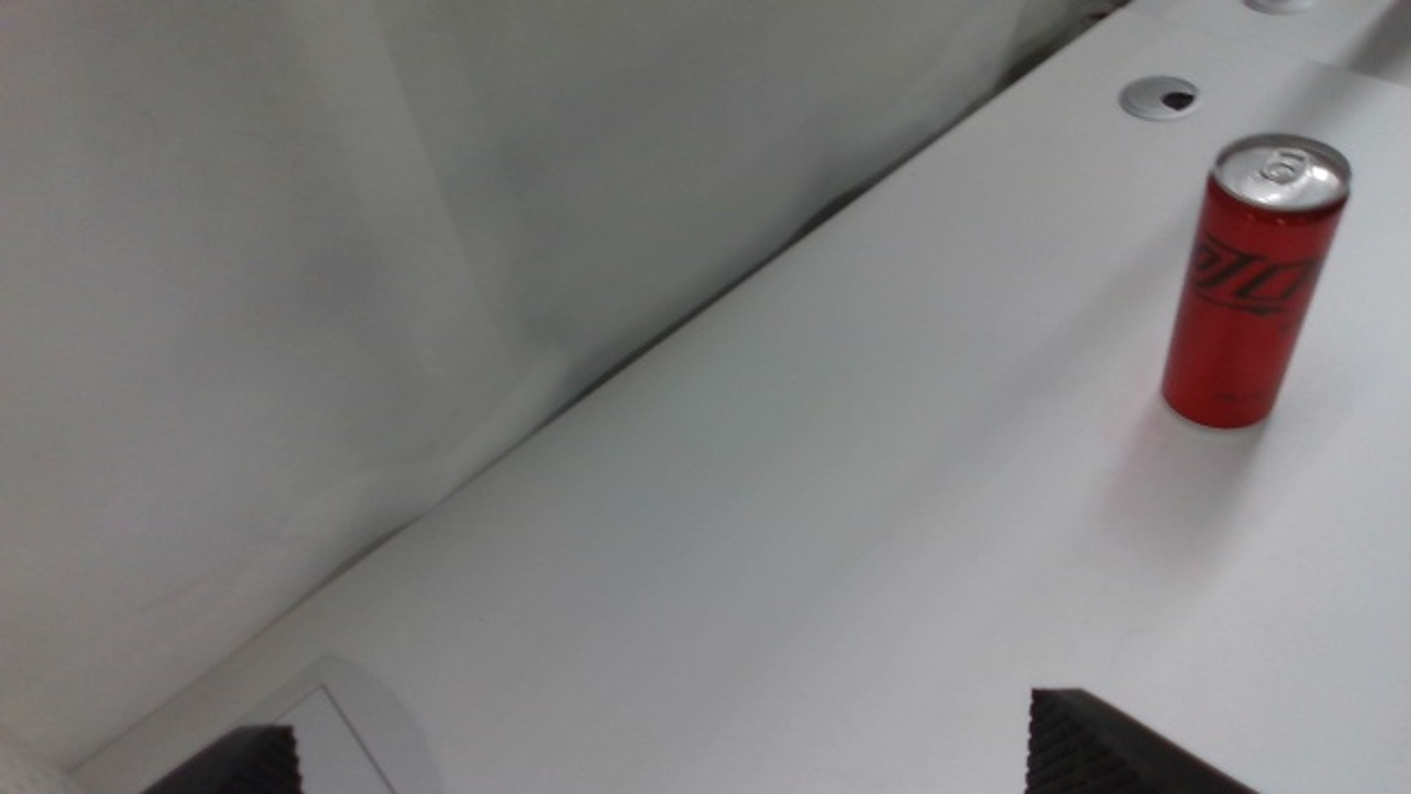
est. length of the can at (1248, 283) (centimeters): 13.3
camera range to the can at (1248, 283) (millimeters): 424
